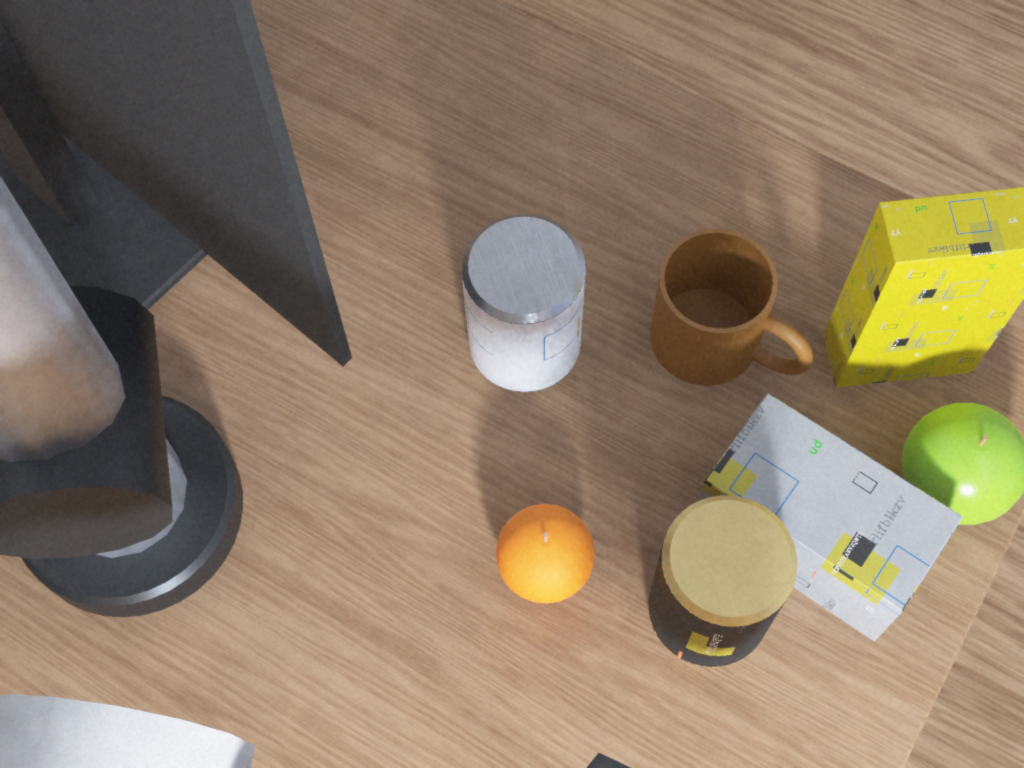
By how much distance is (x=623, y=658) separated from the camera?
2.828ft

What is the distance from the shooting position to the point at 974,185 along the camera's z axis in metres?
1.85

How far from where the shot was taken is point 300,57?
3.420ft

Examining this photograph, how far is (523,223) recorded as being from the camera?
33.77 inches

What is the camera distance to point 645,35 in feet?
6.41

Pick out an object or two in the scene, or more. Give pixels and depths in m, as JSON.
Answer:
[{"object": "box", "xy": [836, 514], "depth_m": 0.819}]

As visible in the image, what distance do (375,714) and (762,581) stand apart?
9.84 inches

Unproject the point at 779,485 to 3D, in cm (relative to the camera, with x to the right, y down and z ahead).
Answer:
(15.6, 5.9, 82.7)

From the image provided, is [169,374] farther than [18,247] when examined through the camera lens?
Yes

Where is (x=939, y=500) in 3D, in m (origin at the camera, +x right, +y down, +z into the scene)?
(0.256, 0.070, 0.850)

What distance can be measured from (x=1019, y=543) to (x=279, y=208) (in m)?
1.23

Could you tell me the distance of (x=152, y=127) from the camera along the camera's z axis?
2.457 feet

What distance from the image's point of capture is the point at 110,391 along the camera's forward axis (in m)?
0.72

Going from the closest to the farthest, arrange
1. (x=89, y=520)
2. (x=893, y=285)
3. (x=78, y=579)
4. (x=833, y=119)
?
(x=89, y=520) → (x=893, y=285) → (x=78, y=579) → (x=833, y=119)

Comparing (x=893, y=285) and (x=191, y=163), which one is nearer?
(x=191, y=163)

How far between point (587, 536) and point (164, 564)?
0.26 metres

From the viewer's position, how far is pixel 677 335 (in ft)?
2.90

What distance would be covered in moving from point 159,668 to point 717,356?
39.3cm
